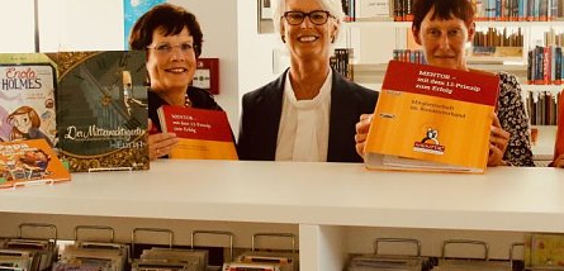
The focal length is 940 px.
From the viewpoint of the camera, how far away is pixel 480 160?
195 cm

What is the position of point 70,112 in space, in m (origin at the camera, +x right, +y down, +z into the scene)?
(-0.45, -0.05, 2.05)

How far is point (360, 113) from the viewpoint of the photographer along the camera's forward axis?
294cm

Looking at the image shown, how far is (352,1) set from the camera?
739cm

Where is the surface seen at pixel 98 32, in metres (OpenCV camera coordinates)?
(-2.03, -1.14, 10.48)

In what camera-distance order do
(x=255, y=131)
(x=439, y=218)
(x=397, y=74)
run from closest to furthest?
(x=439, y=218) < (x=397, y=74) < (x=255, y=131)

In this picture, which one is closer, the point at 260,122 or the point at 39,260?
the point at 39,260

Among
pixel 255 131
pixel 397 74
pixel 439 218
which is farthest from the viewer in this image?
pixel 255 131

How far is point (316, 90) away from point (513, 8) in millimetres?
4585

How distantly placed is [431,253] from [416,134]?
252mm

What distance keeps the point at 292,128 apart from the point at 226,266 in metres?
1.24

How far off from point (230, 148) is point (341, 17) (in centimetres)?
74

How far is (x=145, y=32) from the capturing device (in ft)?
10.6

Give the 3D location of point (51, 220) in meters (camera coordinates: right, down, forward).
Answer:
(-0.50, 0.19, 2.09)

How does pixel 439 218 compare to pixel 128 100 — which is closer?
pixel 439 218

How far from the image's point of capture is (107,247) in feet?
6.55

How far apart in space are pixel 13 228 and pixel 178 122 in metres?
0.58

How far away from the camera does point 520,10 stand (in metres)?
7.19

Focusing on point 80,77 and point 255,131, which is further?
point 255,131

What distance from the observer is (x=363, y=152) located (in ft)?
6.91

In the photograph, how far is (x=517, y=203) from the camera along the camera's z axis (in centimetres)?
164

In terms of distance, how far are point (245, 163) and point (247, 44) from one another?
3.41 meters

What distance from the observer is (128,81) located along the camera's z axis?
2044mm
